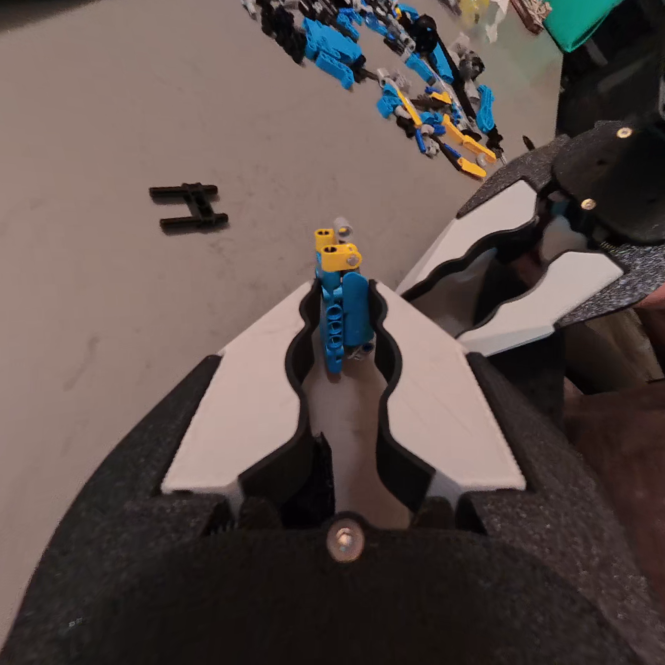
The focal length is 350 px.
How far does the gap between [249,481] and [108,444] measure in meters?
0.09

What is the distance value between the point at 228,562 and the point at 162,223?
0.14 metres

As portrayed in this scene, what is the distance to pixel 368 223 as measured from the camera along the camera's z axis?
0.780 ft

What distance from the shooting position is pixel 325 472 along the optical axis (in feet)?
0.54

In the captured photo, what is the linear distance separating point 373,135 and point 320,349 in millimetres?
199

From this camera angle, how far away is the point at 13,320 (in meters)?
0.12

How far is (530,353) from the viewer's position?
0.26m

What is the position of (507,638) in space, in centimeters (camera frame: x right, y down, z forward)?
(2.2, 3.7, 4.3)

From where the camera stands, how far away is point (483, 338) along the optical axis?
0.17 meters

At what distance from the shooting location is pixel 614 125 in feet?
0.55

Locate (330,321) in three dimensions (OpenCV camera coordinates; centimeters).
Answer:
(0.0, -0.6, 15.0)

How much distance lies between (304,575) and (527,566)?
31 millimetres

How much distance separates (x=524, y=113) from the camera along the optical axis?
54.2 centimetres

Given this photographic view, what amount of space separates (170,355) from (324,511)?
0.10 metres

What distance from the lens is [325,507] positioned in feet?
0.53

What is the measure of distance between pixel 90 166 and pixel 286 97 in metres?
0.14

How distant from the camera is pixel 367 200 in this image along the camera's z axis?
0.807 ft

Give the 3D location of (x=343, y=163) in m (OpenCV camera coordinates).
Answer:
(0.009, -0.123, 0.244)
